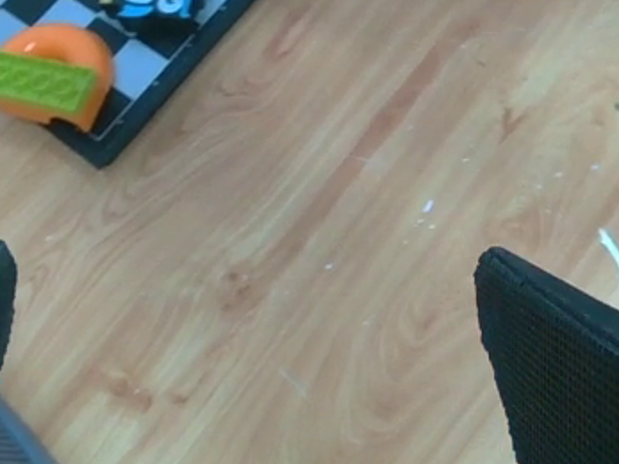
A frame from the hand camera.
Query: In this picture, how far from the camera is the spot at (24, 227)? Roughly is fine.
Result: Its depth is about 50 cm.
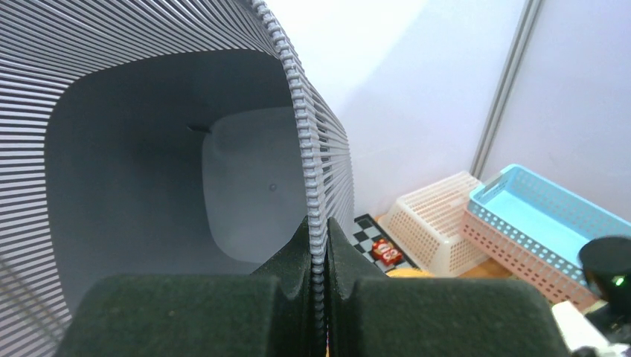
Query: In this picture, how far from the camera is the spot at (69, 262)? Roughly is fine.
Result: Its depth is about 21 cm.
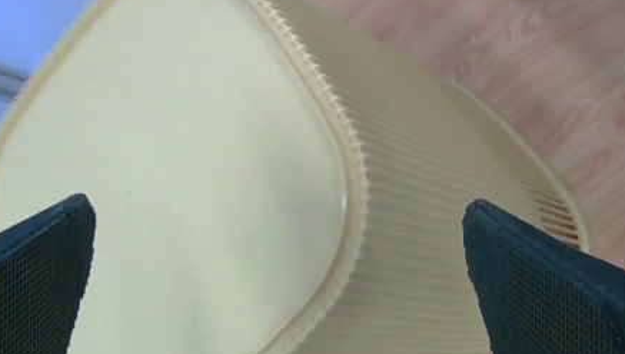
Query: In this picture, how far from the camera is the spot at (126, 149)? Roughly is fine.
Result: Its depth is about 27 cm.
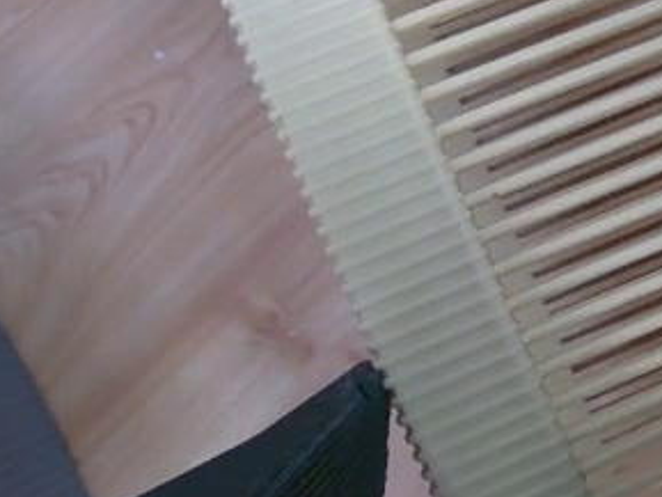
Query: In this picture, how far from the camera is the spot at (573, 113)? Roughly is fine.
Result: Its depth is about 14 cm.
